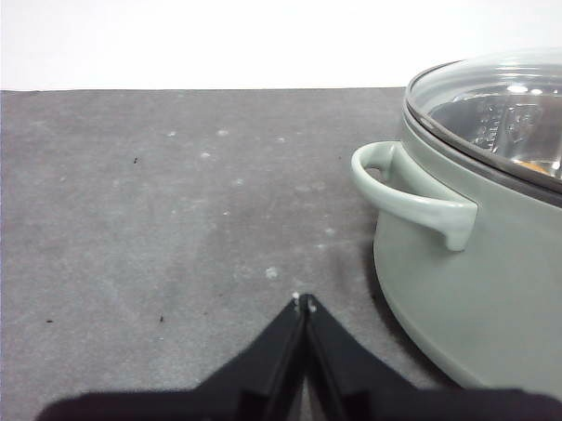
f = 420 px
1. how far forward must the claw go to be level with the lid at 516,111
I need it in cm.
approximately 20.7cm
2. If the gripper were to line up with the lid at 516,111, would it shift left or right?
right
